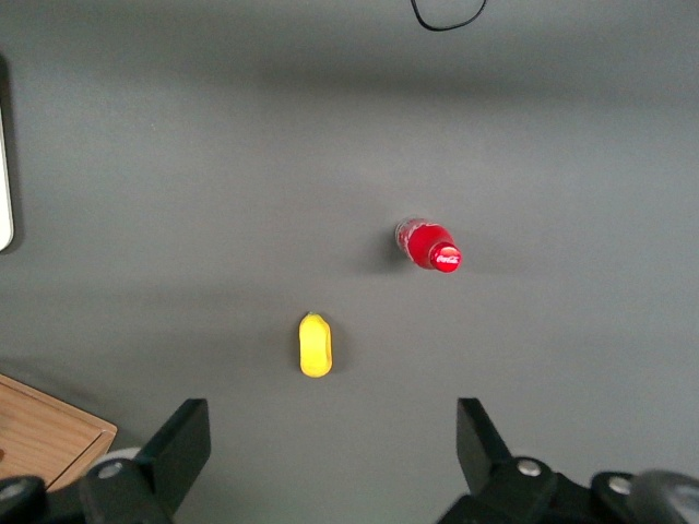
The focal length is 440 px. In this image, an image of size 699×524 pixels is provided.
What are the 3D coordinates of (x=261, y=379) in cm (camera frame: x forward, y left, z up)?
(62.6, 13.7, -17.4)

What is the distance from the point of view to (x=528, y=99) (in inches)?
22.49

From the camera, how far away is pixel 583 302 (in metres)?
0.626

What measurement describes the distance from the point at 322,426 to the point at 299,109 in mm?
451

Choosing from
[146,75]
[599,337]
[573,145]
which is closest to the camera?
[146,75]

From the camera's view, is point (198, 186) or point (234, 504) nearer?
point (198, 186)

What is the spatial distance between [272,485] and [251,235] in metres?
0.383

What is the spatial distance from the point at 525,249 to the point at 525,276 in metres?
0.039

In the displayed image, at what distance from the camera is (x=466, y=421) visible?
0.425 ft

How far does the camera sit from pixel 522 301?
621 millimetres

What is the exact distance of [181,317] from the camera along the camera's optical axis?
60.3 cm

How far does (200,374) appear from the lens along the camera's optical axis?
621mm

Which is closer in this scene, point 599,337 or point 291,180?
point 291,180

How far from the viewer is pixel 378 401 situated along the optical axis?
2.102ft

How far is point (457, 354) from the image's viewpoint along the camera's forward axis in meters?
0.632

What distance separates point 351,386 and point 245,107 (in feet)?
1.352

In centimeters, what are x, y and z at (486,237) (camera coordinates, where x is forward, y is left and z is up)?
(60.0, -18.1, 3.0)

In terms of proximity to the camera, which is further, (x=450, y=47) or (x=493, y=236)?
(x=493, y=236)

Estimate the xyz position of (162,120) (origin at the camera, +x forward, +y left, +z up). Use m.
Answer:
(0.553, 0.246, 0.176)

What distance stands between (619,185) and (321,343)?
0.459 meters

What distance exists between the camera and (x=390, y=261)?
601mm

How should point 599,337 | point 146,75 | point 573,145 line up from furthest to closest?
point 599,337, point 573,145, point 146,75

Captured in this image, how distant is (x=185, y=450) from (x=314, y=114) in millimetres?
501
